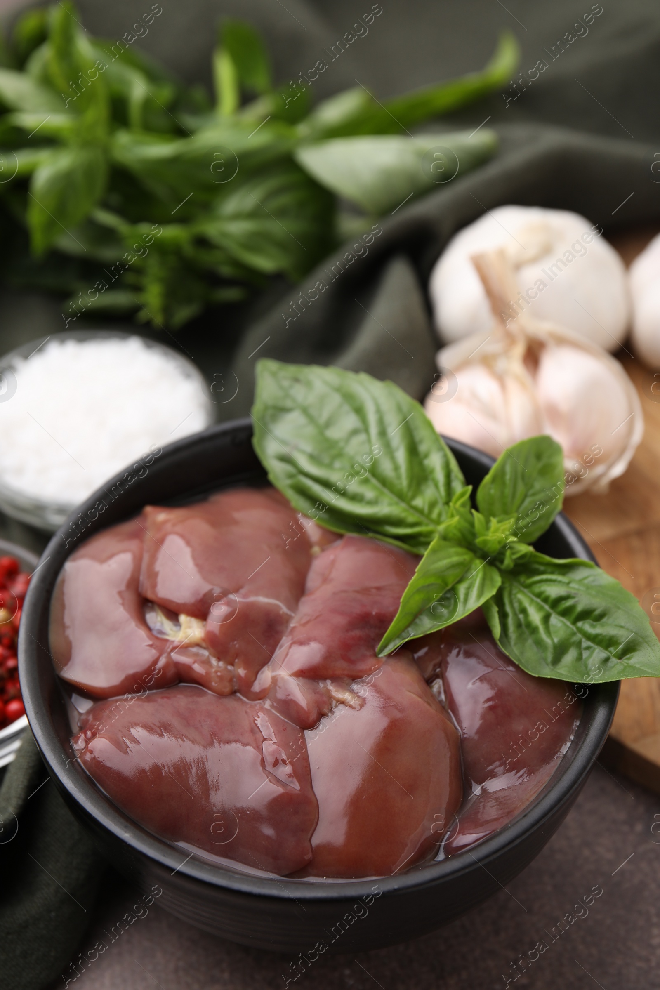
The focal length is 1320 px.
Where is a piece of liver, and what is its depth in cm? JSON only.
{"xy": [205, 774], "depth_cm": 27.2}
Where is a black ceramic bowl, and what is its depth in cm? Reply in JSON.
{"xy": [276, 895], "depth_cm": 25.6}
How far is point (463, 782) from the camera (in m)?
0.28
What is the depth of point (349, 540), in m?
0.31
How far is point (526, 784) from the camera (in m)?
0.28
